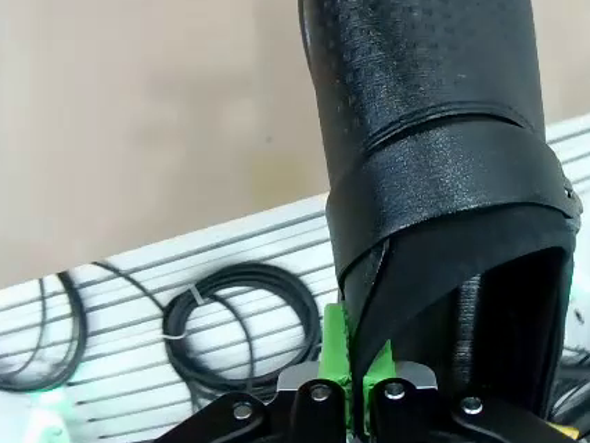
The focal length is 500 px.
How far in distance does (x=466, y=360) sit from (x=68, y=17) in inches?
13.34

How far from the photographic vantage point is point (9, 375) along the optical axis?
1.796 ft

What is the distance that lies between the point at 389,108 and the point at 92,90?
0.941 feet

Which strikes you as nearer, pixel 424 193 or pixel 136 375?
pixel 424 193

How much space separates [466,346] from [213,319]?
441 mm

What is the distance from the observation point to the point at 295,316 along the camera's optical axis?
565 mm

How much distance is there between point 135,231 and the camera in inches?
14.72

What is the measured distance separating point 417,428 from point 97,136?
1.062ft

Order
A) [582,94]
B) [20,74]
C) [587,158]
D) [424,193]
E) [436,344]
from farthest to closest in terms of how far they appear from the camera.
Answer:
1. [587,158]
2. [582,94]
3. [20,74]
4. [436,344]
5. [424,193]

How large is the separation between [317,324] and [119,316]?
228 mm

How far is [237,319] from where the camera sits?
555 millimetres

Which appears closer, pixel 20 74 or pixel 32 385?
pixel 20 74

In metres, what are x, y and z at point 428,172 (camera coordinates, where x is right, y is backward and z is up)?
(0.030, -0.108, 0.011)

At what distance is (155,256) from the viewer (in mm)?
530

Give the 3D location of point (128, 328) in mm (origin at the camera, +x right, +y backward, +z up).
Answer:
(-195, -554, -125)

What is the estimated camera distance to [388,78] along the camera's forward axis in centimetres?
12.0

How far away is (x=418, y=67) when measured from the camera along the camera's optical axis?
0.117m

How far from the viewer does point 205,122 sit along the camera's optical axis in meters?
0.353

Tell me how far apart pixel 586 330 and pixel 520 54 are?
1.817ft

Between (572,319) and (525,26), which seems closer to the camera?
(525,26)

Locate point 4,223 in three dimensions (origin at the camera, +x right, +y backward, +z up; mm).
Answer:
(-236, -360, -4)

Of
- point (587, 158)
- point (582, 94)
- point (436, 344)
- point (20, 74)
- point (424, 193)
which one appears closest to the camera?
point (424, 193)

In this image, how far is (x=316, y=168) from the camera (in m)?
0.371
